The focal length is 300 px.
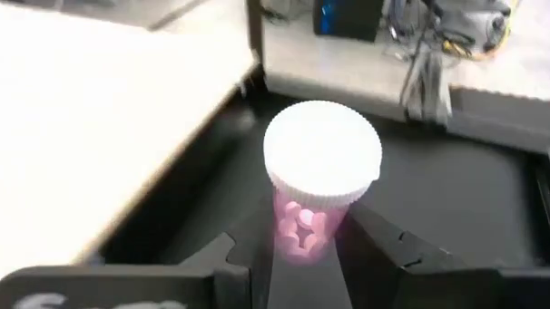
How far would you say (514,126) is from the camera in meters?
0.192

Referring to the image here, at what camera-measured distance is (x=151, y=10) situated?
254.4 cm

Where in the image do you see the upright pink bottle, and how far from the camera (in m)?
[306, 218], 0.074 m

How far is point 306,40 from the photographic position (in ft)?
7.214

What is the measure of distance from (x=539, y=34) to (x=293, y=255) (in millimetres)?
3055

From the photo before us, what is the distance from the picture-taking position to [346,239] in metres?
0.087

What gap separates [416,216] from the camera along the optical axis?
162 mm

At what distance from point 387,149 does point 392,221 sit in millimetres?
56

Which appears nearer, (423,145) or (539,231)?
(539,231)

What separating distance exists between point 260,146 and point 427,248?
0.149m

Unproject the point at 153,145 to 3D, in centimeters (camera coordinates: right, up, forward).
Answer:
(-6.0, 0.5, 14.6)

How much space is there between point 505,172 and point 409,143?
5.8 cm

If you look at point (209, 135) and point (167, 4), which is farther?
point (167, 4)

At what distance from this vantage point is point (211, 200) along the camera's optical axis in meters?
0.174

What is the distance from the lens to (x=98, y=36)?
23.3cm

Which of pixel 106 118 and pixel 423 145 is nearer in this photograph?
pixel 106 118

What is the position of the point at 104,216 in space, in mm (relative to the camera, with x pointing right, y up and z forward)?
(-70, -26, 120)

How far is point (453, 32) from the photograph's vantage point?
7.227 feet
